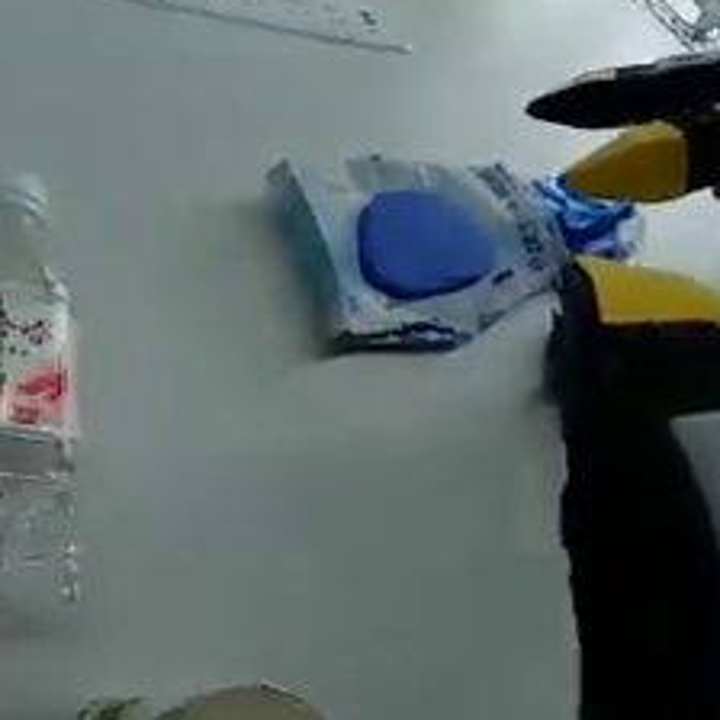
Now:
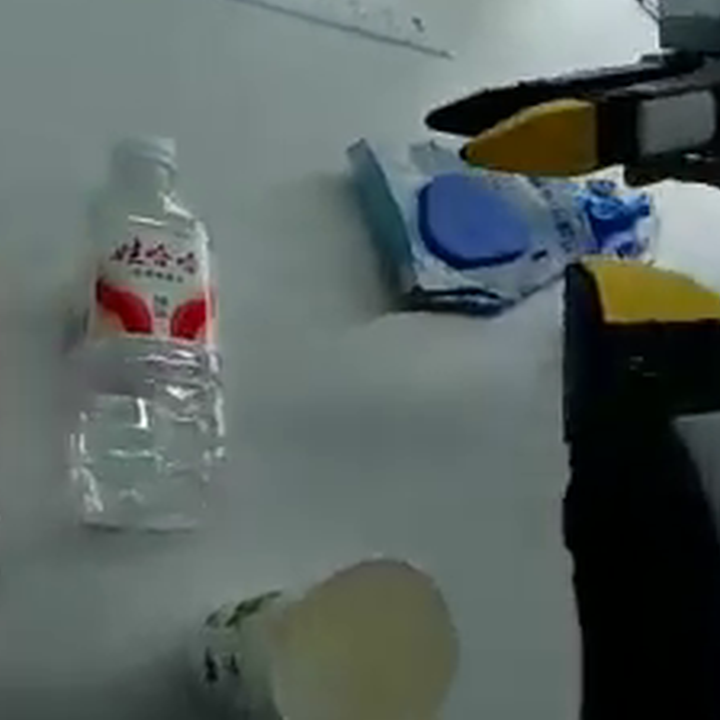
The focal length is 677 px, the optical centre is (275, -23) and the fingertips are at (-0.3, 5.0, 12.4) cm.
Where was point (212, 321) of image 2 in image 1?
[68, 396]
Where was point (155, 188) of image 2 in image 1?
[22, 237]
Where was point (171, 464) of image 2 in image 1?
[29, 553]
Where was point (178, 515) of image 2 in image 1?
[41, 603]
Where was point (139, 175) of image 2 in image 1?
[3, 222]
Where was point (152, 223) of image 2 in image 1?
[5, 285]
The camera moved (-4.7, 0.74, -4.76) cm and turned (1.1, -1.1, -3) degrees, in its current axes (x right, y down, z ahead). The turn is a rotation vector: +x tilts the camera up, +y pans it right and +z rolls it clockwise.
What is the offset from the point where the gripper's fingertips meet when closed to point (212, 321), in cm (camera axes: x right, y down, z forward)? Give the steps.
In image 1: (68, 396)
Lens distortion: too large to triangulate
Depth by eye ≈ 23.0 cm
Right of the camera ≈ -2.4 cm
Down from the camera ≈ 12.9 cm
Offset = (right, down, depth) - fingertips = (-2.4, 12.9, 23.0) - (-0.3, 5.0, 12.4) = (-2.1, 7.9, 10.6) cm
Between the fingers? no
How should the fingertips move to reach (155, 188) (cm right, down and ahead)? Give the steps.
In image 1: (22, 237)
Lens distortion: too large to triangulate
Depth by eye ≈ 27.7 cm
Right of the camera ≈ -5.1 cm
Down from the camera ≈ 9.0 cm
Offset = (right, down, depth) - fingertips = (-5.1, 9.0, 27.7) - (-0.3, 5.0, 12.4) = (-4.8, 4.0, 15.3) cm
Between the fingers? no
